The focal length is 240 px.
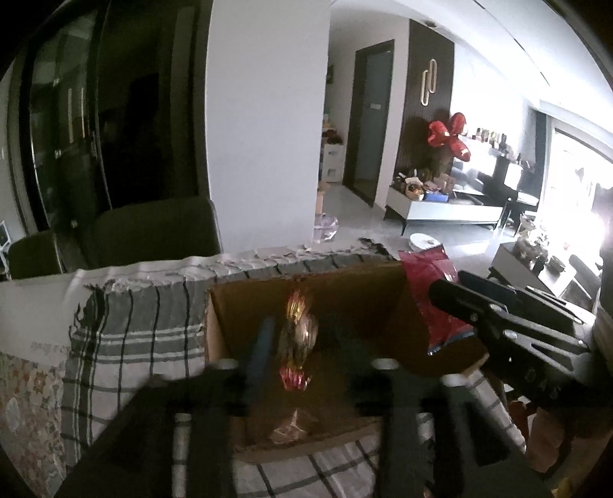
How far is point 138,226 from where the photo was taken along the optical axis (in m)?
0.476

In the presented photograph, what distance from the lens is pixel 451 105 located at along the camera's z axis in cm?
177.3

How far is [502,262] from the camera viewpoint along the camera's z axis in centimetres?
136.6

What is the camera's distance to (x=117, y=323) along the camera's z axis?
31.1cm

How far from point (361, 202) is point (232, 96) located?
2174 millimetres

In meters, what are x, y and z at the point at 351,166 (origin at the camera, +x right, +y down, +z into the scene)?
(0.685, -1.351, 3.141)

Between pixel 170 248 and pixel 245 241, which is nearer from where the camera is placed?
pixel 170 248

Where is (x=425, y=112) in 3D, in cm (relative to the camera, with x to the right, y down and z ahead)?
(123.1, -149.2, 179.5)

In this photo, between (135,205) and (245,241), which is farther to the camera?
(245,241)

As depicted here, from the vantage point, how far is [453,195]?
2203 mm

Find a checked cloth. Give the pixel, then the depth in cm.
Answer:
(133, 330), 30.9 cm

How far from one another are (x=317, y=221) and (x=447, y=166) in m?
1.682

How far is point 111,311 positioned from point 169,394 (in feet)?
1.375

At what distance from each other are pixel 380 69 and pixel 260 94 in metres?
2.142

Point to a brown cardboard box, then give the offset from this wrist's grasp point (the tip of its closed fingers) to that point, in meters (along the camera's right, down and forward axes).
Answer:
[345, 291], offset (0.044, -0.001, 0.116)

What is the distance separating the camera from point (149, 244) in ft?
1.601

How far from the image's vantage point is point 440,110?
5.905ft

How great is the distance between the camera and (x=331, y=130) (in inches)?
125.03
